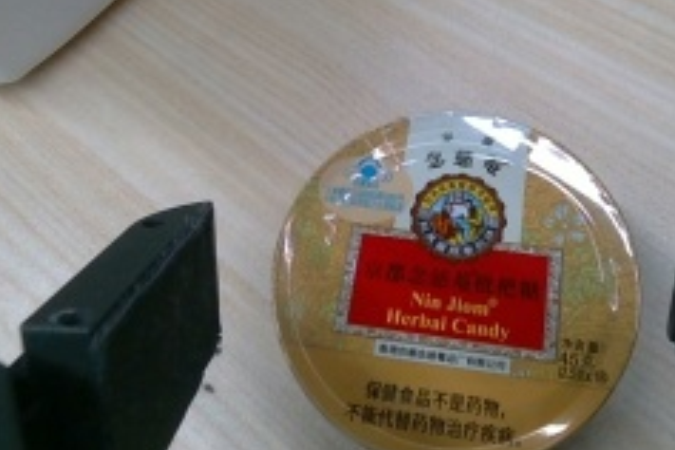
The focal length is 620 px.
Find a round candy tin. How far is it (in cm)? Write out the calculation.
Position in the image: (457, 283)
Edges: (274, 290), (636, 290)
Apparent span = 636 - 274 = 362 px
Real span ≈ 6.8 cm
Distance = focal length · real span / apparent span = 620 · 6.8 / 362 = 11.6 cm
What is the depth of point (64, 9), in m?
0.157
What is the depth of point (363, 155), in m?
0.127
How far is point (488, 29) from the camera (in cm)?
16.6
